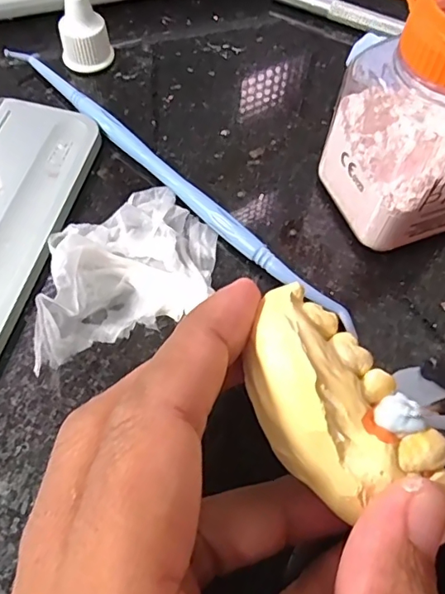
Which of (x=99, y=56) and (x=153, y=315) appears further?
(x=99, y=56)

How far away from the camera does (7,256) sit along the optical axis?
0.148 meters

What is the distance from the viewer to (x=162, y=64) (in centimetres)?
20.1

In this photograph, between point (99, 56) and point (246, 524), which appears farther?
point (99, 56)

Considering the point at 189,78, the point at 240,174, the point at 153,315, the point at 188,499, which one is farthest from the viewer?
the point at 189,78

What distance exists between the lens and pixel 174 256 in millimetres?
153

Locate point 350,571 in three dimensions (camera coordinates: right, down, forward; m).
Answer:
(0.022, 0.047, 0.088)

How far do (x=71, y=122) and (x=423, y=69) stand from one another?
116 millimetres

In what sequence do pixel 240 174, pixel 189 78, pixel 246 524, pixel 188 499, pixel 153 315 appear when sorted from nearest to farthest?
1. pixel 188 499
2. pixel 246 524
3. pixel 153 315
4. pixel 240 174
5. pixel 189 78

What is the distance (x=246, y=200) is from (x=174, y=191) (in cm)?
2.4

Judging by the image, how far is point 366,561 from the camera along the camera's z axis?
3.44 inches

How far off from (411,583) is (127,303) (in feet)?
0.324

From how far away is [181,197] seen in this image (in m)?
0.165

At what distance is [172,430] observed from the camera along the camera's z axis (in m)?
0.080

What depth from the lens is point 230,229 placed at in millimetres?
158

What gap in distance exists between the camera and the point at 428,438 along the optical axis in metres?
0.102

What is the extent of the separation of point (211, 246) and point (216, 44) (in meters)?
0.102

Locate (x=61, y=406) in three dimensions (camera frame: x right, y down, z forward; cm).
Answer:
(-4.3, 2.9, 13.4)

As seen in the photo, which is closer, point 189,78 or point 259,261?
point 259,261

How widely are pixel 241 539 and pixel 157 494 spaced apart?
4.5cm

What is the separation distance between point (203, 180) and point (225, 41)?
3.01 inches

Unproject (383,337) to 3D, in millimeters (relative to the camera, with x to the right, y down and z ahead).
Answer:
(47, 12, 148)

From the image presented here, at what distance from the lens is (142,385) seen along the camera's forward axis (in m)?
0.087
